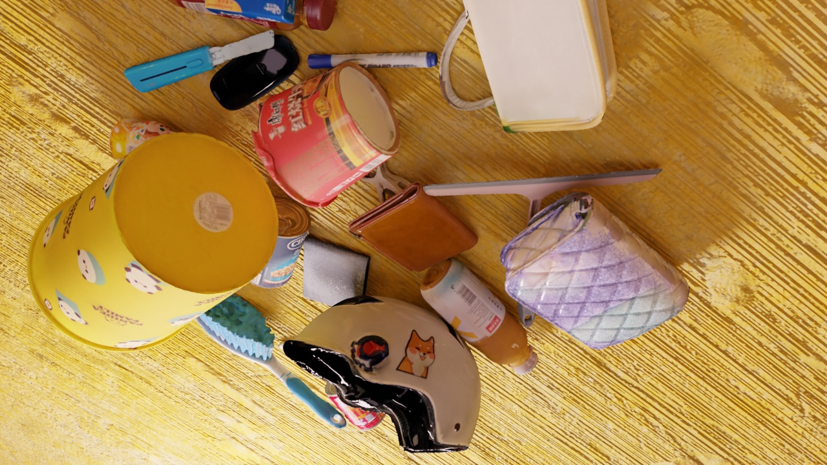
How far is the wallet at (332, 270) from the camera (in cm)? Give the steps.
Opposite edges: (330, 242), (330, 306)
True span ≈ 9.1 cm
Span in the image = 306 - 242 = 64 px
Focal length ≈ 590 px
Depth = focal length * true span / span in the image = 590 * 9.1 / 64 = 83.9 cm
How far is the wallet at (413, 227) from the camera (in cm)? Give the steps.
Opposite edges: (348, 226), (477, 241)
True span ≈ 15.6 cm
Span in the image = sqrt((477 - 348)^2 + (241 - 226)^2) = 130 px
Depth = focal length * true span / span in the image = 590 * 15.6 / 130 = 70.8 cm
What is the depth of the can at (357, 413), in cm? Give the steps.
Opposite edges: (325, 387), (382, 420)
True span ≈ 10.8 cm
Span in the image = sqrt((382 - 325)^2 + (420 - 387)^2) = 66 px
Depth = focal length * true span / span in the image = 590 * 10.8 / 66 = 96.5 cm
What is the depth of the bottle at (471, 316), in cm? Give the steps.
Opposite edges: (429, 268), (532, 369)
True span ≈ 19.0 cm
Span in the image = sqrt((532 - 429)^2 + (369 - 268)^2) = 144 px
Depth = focal length * true span / span in the image = 590 * 19.0 / 144 = 77.8 cm
